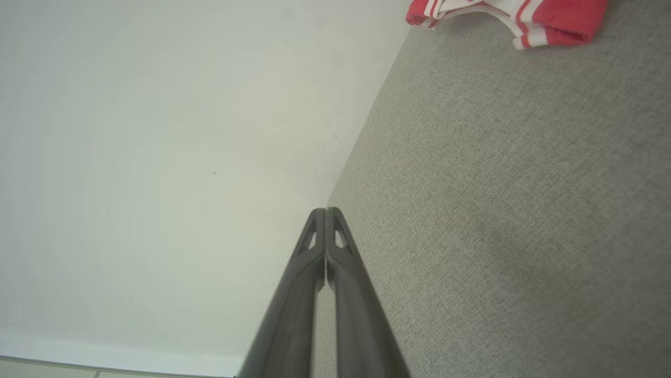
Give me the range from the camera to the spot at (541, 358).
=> Somewhere near 124 mm.
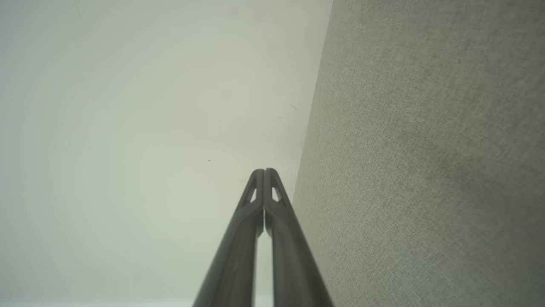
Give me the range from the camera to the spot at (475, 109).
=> Somewhere near 121 mm.
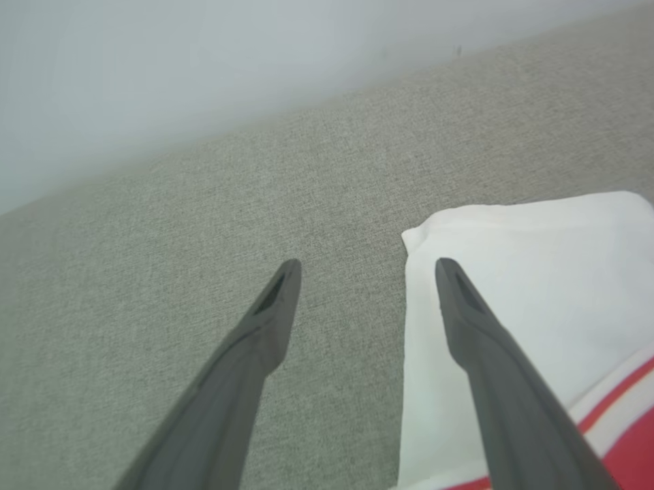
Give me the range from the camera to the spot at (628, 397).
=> Somewhere near 106 mm.
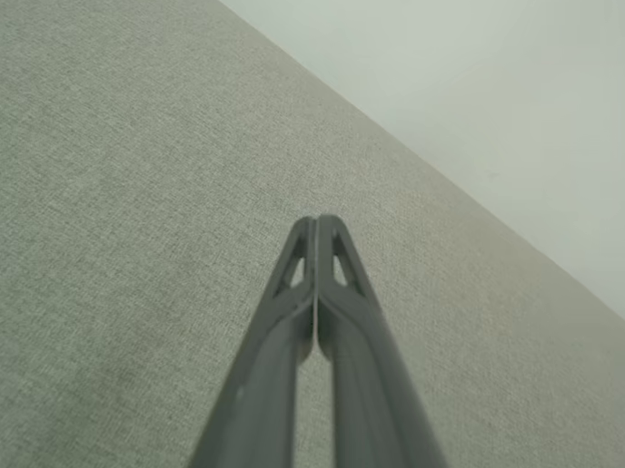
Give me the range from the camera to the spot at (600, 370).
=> Somewhere near 386 mm.
